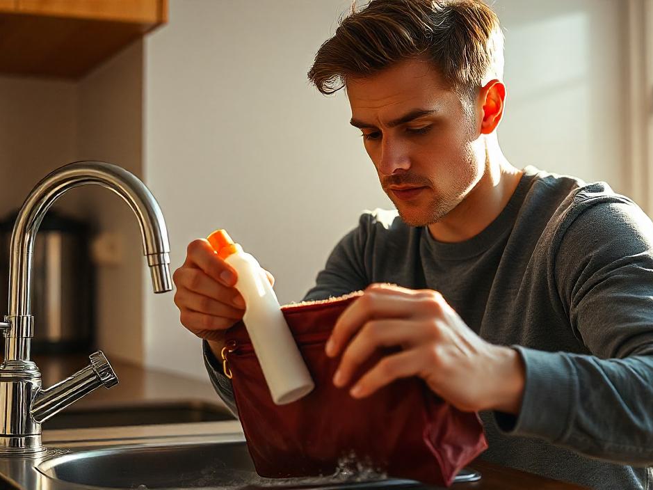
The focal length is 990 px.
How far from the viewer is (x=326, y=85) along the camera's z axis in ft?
4.89

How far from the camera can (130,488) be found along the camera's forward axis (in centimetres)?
108

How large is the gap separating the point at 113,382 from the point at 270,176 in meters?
1.13

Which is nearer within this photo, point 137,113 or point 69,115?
point 137,113

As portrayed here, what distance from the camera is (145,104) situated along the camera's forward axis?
207 cm

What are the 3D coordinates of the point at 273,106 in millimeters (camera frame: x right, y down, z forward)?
(-116, -306, 2176)

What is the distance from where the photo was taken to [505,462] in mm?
1273

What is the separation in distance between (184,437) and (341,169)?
110 centimetres

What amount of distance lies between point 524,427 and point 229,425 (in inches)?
24.4

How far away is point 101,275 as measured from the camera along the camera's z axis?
94.1 inches

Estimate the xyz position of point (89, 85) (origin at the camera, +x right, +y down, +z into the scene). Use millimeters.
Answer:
(-591, -396, 2470)

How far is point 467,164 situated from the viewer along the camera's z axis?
1.35 meters

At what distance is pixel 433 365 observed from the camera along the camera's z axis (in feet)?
2.52

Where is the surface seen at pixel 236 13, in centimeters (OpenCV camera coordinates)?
(-20, -50, 215)

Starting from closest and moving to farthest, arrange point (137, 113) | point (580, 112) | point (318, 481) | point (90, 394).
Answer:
point (318, 481), point (90, 394), point (137, 113), point (580, 112)

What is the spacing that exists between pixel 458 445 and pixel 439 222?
70 centimetres

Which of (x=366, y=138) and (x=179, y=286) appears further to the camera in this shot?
(x=366, y=138)

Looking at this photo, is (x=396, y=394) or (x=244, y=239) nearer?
(x=396, y=394)

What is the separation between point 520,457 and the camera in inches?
49.8

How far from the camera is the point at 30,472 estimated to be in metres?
0.97

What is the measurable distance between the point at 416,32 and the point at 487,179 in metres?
0.27

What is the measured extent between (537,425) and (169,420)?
0.95m

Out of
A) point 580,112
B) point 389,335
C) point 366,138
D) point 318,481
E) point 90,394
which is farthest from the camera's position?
point 580,112
